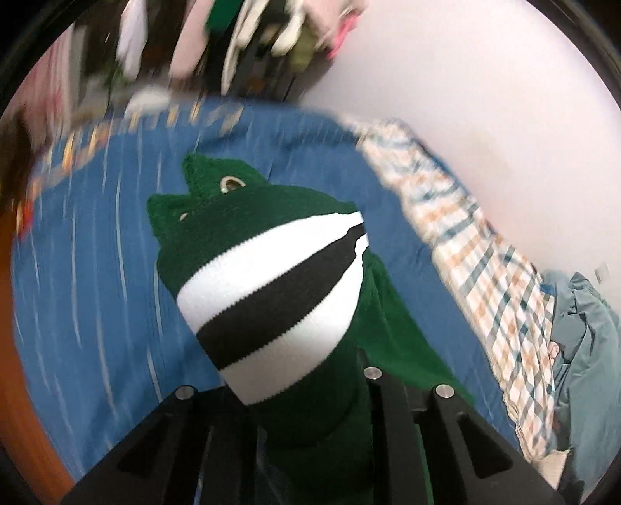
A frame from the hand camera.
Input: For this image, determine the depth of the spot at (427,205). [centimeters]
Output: It's roughly 63.0 centimeters from the lens.
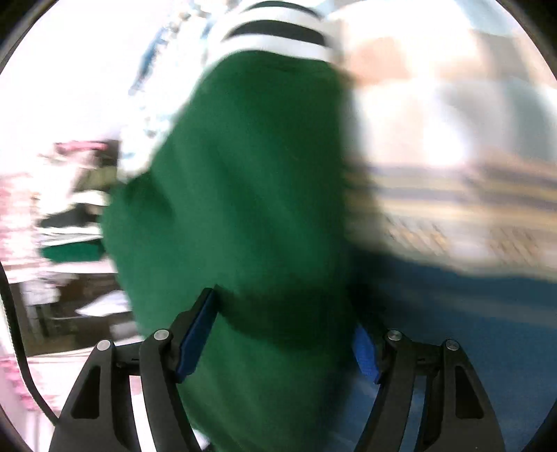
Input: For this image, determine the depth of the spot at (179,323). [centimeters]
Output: It's roughly 8.0 centimeters from the lens.
